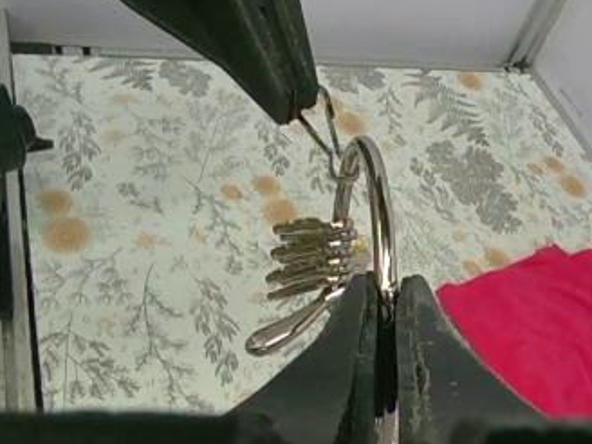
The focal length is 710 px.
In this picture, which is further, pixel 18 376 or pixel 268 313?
pixel 268 313

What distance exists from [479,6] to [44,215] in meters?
0.668

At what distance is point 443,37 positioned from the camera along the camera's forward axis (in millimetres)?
1026

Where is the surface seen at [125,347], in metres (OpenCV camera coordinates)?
(-0.134, 0.100, 0.594)

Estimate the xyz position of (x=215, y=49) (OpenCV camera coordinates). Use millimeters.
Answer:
(-23, -51, 213)

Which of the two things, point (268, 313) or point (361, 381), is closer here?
point (361, 381)

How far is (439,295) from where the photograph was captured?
69.2 cm

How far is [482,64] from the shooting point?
108.7 cm

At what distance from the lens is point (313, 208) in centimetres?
74.2

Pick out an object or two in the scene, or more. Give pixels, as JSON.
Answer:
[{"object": "keys", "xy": [307, 259]}, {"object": "keyring", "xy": [383, 212]}]

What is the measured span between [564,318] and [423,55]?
0.500 m

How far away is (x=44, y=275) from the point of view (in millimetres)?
620

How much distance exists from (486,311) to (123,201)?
1.195ft

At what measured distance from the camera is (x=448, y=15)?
0.995 meters

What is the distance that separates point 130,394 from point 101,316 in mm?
74

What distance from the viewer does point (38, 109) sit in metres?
0.742

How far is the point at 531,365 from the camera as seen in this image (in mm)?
649

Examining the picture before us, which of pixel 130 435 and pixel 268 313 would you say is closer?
pixel 130 435
